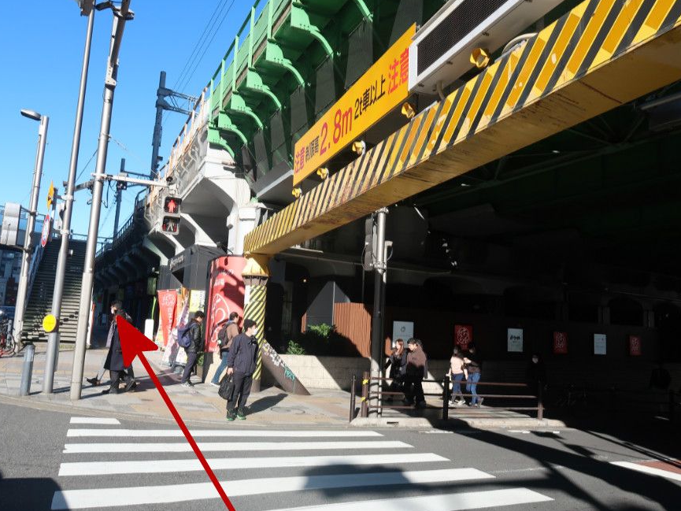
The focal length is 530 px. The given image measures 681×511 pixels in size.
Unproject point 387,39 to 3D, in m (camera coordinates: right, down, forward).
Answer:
(0.94, -4.29, 10.62)

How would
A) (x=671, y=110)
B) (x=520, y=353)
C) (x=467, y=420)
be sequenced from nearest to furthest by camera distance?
(x=671, y=110)
(x=467, y=420)
(x=520, y=353)

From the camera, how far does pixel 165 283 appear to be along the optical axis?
2833cm

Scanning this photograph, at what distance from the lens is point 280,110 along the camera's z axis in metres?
14.4

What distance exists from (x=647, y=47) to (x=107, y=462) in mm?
7370

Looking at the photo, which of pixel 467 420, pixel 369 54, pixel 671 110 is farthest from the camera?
pixel 467 420

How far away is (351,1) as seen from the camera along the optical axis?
10.6 meters

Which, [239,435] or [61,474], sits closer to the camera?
[61,474]

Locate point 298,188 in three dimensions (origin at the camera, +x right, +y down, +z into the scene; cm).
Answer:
(-103, -165, 1316)

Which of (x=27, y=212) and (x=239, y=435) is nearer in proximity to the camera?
(x=239, y=435)

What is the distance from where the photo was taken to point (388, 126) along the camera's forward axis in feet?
37.0

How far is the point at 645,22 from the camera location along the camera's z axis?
455cm

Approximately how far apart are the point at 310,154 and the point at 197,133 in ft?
29.1

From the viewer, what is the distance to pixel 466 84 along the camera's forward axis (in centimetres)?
689

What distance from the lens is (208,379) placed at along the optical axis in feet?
53.4

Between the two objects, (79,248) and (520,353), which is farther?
(79,248)

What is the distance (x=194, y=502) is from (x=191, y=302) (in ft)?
49.1

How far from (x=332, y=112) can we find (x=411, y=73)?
4155 mm

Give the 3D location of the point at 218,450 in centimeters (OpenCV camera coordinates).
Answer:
(-181, 289, 791)

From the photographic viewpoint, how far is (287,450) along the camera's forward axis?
27.2 feet

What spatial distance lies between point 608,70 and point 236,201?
13970 millimetres

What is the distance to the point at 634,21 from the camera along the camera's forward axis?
466 cm

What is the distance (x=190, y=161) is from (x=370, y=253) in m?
10.9
